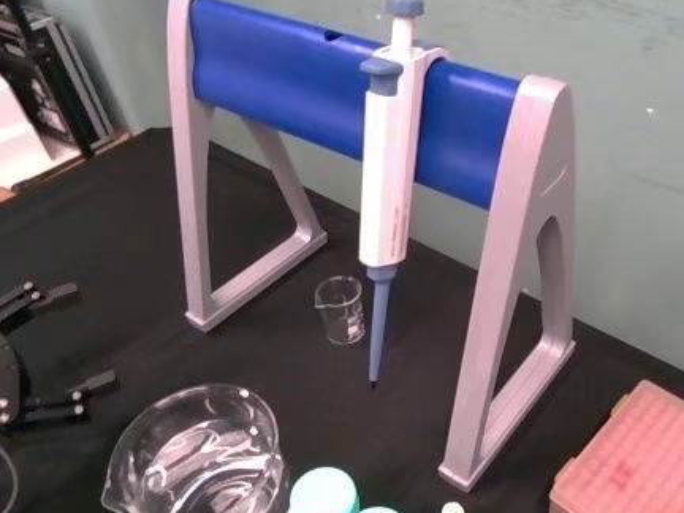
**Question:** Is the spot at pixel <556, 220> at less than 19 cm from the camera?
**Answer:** Nope.

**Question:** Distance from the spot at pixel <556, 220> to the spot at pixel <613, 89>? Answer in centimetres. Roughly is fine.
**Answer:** 41 cm.

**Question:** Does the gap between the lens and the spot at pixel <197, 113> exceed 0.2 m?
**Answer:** Yep.

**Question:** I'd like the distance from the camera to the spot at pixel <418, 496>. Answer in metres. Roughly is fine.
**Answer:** 0.43 m.

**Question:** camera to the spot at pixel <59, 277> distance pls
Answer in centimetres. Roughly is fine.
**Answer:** 67 cm.

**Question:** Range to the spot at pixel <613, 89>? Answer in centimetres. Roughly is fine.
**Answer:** 69 cm.

